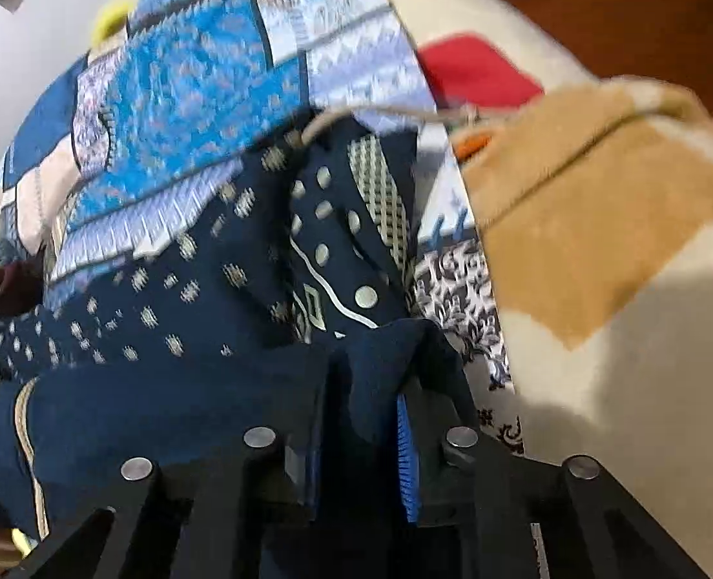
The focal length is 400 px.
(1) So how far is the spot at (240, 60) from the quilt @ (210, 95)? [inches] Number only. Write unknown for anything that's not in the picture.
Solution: 1.8
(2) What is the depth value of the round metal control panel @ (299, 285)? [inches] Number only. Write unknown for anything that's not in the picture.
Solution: unknown
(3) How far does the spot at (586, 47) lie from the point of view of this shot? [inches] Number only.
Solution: 24.5
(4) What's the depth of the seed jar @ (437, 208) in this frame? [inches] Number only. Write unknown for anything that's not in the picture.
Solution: unknown
